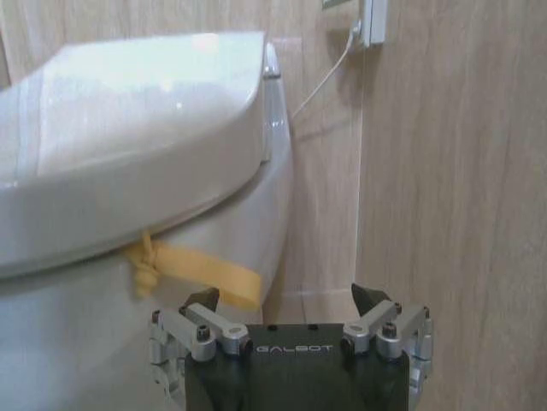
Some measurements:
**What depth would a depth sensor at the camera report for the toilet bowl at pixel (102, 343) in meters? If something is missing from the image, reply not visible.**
0.216 meters.

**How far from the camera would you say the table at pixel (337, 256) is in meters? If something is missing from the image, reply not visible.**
not visible

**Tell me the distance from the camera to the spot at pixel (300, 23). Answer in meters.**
0.671 meters.

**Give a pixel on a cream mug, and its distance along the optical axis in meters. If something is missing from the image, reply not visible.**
not visible

